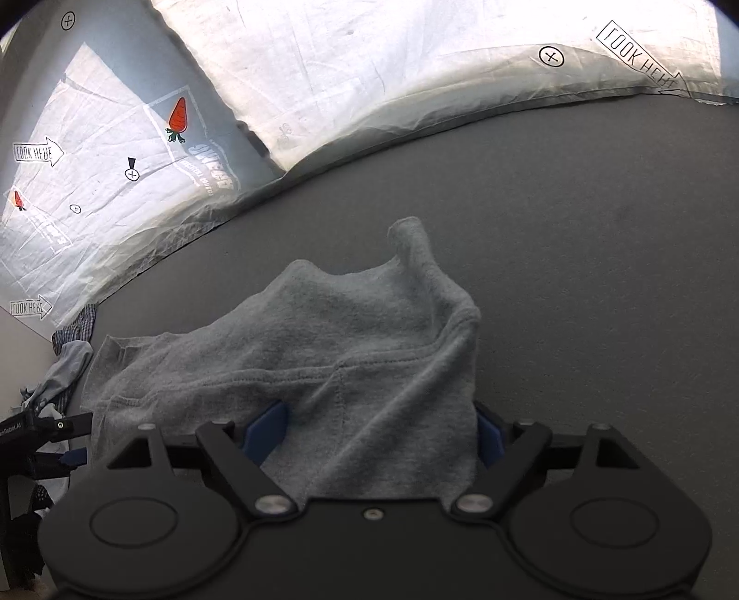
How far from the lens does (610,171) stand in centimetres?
21.0

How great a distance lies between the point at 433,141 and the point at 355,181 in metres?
0.093

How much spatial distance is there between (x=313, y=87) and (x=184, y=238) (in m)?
0.315

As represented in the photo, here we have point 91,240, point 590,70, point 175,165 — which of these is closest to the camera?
point 590,70

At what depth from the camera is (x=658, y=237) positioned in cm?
16.6

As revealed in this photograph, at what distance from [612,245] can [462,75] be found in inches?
10.28

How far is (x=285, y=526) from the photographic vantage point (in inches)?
1.96

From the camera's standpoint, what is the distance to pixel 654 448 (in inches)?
4.56

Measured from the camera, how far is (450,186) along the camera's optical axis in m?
0.274

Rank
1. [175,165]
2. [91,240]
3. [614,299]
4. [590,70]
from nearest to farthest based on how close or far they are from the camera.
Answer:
[614,299] < [590,70] < [175,165] < [91,240]

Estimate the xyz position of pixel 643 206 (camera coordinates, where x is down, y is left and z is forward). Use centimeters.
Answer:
(-8.3, -19.1, 18.2)

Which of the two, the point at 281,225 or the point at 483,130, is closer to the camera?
the point at 483,130

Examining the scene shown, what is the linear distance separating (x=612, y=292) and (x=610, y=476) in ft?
0.493

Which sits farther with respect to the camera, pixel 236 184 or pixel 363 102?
pixel 236 184

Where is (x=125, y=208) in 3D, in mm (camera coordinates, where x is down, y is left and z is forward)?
(-191, 429, 448)

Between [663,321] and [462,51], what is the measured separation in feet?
1.074

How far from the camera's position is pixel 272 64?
0.902 feet

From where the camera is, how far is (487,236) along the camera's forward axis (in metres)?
0.228

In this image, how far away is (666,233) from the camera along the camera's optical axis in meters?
0.165

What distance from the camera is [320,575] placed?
0.040 meters

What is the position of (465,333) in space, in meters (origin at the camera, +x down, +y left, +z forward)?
(0.004, -0.033, 0.126)

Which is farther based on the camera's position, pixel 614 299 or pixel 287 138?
pixel 287 138

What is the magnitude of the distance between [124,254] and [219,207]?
11.94 inches
